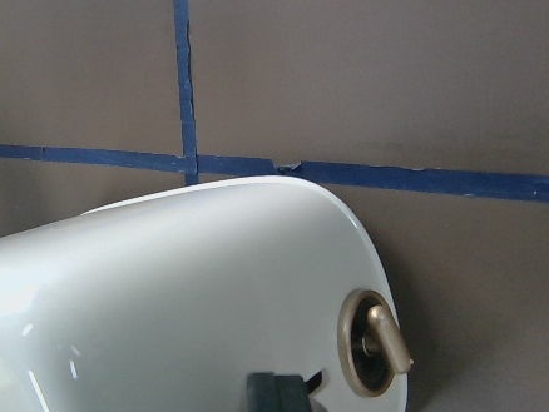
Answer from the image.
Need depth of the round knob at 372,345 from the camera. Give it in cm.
~21.9 cm.
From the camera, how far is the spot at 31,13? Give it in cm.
~36.9 cm.
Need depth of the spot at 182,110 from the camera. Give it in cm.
~31.0 cm.
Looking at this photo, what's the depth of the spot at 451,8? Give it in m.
~0.222 m.
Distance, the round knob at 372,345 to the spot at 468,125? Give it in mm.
~90 mm.
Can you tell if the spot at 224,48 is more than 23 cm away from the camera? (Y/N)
Y.
